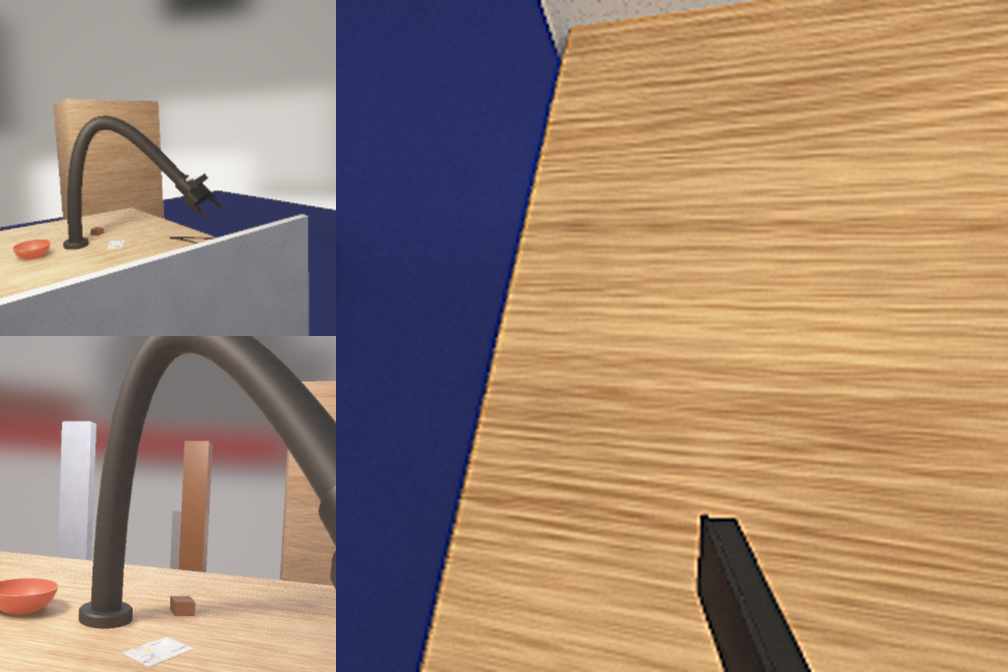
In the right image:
<question>What is the distance between the camera and the point at (844,519)?
A. 8.4 inches
B. 22.8 inches
C. 5.1 inches
D. 13.8 inches</question>
<answer>A</answer>
<question>Estimate, in the real 3D scene, the distance from the point at (604,513) to the point at (615,435).
A. 1.0 inches
B. 0.4 inches
C. 0.6 inches
D. 0.2 inches</question>
<answer>A</answer>
<question>Less than 6.9 inches between the lens and the point at (833,14)?
A. Yes
B. No</question>
<answer>B</answer>
<question>In this picture, how far from the camera is the point at (615,435)?
A. 13.0 inches
B. 9.1 inches</question>
<answer>B</answer>
<question>How far away from the viewer does the point at (725,219) sit?
A. 10.4 inches
B. 21.7 inches
C. 15.1 inches</question>
<answer>A</answer>
